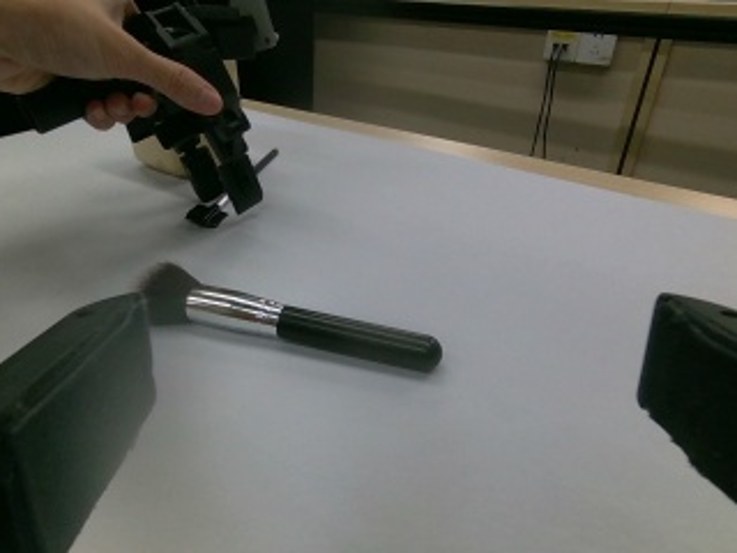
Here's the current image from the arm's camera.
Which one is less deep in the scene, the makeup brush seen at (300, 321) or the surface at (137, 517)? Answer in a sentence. From the camera's viewpoint, the closer of the makeup brush seen at (300, 321) and the surface at (137, 517) is the surface at (137, 517).
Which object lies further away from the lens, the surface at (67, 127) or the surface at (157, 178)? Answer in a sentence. Of the surface at (67, 127) and the surface at (157, 178), the one farther from the camera is the surface at (67, 127).
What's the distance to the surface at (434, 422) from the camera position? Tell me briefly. The scene depth at the surface at (434, 422) is 8.4 inches.
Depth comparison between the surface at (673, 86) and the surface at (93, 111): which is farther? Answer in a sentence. From the camera's viewpoint, the farther of the surface at (673, 86) and the surface at (93, 111) is the surface at (673, 86).
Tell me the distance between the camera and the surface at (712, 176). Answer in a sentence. The camera is separated from the surface at (712, 176) by 51.8 inches.
